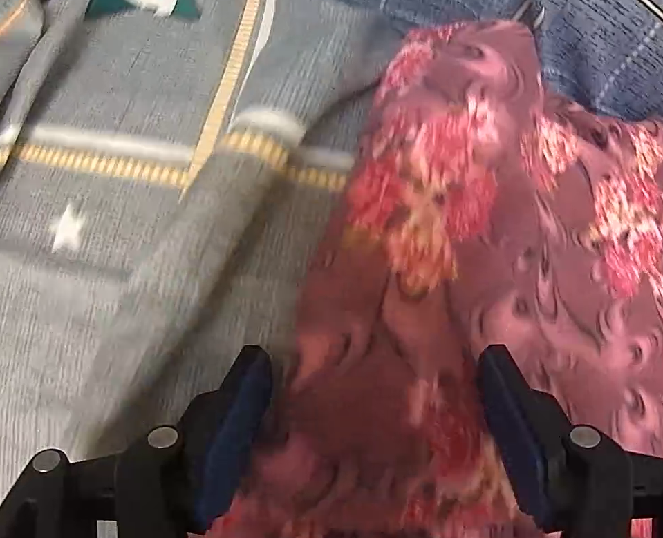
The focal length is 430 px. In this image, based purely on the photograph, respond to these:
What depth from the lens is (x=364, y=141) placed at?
0.136 metres

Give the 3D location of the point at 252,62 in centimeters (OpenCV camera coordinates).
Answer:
(-3.5, -8.6, 16.2)

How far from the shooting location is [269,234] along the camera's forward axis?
12.7cm

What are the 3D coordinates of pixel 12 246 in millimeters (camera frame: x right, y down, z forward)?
(-112, -6, 117)

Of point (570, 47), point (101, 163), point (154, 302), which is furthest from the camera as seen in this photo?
point (570, 47)

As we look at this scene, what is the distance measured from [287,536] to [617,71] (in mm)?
247

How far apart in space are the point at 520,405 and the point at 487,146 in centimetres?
9.1

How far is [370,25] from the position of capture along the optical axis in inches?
6.14

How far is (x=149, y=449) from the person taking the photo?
7.3 cm

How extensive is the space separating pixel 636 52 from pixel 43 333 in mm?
282

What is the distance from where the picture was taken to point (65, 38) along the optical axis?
0.495 ft

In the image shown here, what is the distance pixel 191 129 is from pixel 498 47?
128 mm

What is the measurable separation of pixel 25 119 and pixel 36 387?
107 millimetres

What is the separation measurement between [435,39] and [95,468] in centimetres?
18.9

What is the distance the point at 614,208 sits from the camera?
0.161 m

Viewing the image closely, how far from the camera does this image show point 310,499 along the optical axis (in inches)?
3.83

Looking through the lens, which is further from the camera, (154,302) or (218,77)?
(218,77)

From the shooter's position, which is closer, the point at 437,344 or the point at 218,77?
the point at 437,344

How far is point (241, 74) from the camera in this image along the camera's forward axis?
0.527 feet

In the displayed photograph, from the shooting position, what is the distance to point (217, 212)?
0.389 feet

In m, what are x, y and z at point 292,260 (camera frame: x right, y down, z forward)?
(-0.012, -0.003, 0.126)

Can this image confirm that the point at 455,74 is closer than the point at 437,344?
No

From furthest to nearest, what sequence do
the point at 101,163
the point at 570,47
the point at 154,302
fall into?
the point at 570,47, the point at 101,163, the point at 154,302
